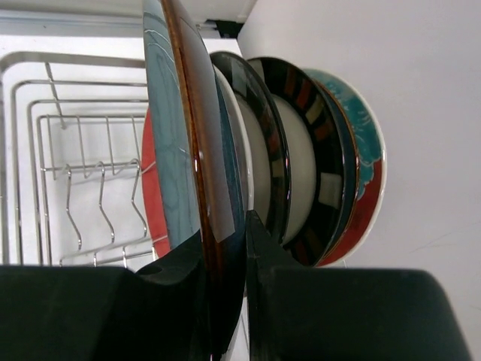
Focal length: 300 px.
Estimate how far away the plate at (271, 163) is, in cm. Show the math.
Actual span ≈ 14.2 cm
Opposite edges: (235, 54), (286, 229)
Span in the image = sqrt((286 - 235)^2 + (229 - 54)^2) = 182 px
Depth = focal length * actual span / span in the image = 300 * 14.2 / 182 = 23.4 cm
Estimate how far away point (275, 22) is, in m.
0.46
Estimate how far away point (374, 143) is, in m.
0.25
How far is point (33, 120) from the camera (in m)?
0.34
